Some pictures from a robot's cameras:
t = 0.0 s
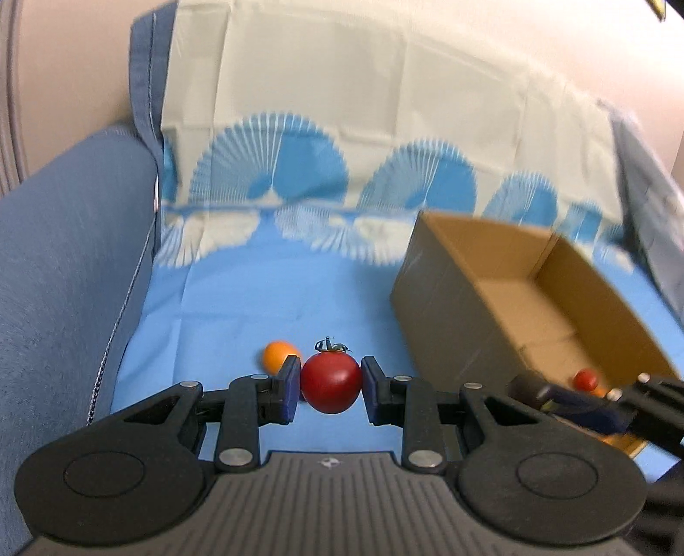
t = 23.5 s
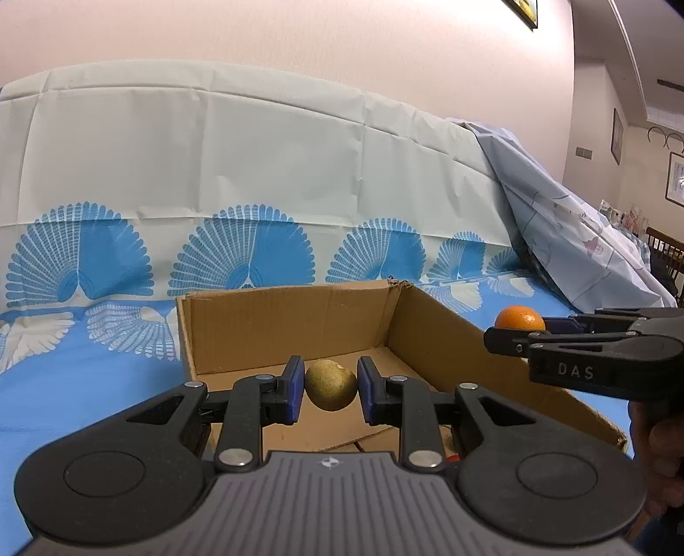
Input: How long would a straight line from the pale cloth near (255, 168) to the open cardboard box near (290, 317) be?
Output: Around 29 cm
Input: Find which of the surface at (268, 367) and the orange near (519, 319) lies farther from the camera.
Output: The surface at (268, 367)
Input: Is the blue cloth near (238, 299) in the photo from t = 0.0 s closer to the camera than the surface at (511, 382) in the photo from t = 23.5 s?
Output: No
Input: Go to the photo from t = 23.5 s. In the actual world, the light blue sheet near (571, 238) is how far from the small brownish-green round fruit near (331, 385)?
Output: Around 99 cm
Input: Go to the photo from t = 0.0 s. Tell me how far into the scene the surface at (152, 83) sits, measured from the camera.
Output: Around 39 cm
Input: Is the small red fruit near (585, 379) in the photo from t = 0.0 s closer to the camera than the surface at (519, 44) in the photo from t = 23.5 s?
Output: Yes
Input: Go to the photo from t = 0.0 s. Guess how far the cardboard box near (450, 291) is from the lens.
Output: Around 30 cm
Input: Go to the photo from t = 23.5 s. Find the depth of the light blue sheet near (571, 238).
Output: Around 80 cm
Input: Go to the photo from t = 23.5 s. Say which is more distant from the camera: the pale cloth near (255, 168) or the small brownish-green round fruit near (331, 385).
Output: The pale cloth
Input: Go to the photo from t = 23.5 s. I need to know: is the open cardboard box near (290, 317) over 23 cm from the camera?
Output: Yes
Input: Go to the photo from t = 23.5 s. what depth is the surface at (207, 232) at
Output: Around 48 cm
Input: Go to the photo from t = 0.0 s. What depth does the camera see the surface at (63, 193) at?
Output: Around 24 cm
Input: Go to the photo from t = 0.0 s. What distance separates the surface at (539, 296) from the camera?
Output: Around 46 cm
